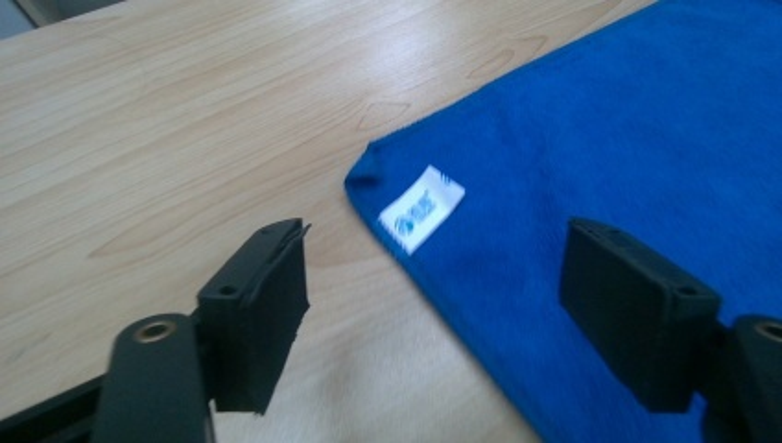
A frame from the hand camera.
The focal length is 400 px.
Any idea how far the white care label at 419,211 is from the blue microfibre cloth at 622,135? I need it in centimeters.

Roughly 10.7 cm

How wide is the white care label, for grasping purposes? I need it in centimeters.

Roughly 2.1 cm

What's the z-distance of the white care label from the camera? I need it in centimeters.

Roughly 17.0 cm

